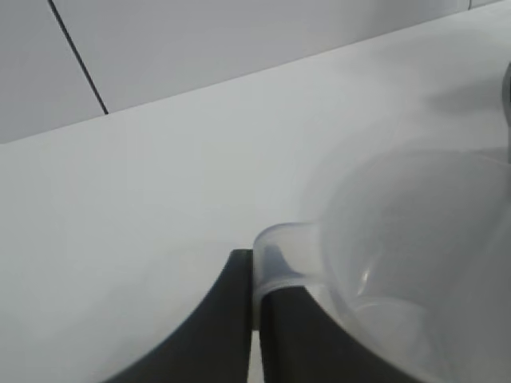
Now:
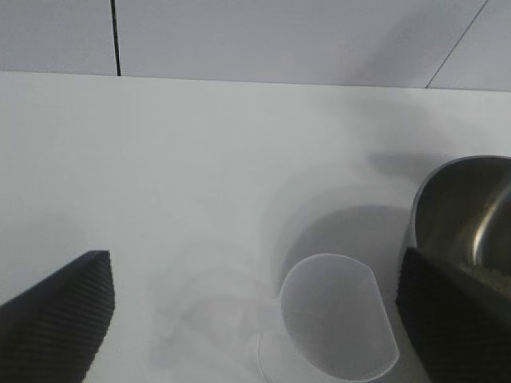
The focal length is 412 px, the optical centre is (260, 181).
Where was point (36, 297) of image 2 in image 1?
on the gripper
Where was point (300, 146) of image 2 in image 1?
[327, 116]
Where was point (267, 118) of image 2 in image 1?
[278, 102]
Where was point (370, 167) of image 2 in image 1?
[426, 110]
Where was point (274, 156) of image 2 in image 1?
[296, 138]
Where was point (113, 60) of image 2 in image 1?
[93, 99]
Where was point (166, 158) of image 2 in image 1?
[165, 180]
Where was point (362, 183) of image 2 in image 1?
[421, 131]
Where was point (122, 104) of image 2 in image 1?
[110, 141]
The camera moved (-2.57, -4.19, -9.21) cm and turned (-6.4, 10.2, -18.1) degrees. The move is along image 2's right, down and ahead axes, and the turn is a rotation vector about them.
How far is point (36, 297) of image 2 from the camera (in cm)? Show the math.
In image 1: it moves with the camera, so can't triangulate
Estimated depth ≈ 9.1 cm
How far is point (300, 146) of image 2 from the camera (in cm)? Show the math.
In image 1: (327, 116)
Lens distortion: small
Without the rotation = (327, 116) rotated by (6.4, -10.2, 18.1) degrees = (279, 83)
Disparity in y = 83 - 146 = -63 px
Pixels from centre = 83 - 181 = -98 px
Depth = (focal length · move down - pixels from centre · move ahead) / disparity = (412 · (-4.19) - (-98) · (-9.21)) / (-63) = (-1726.28 - 902.58) / (-63) = -2628.86 / (-63) = 41.7 cm
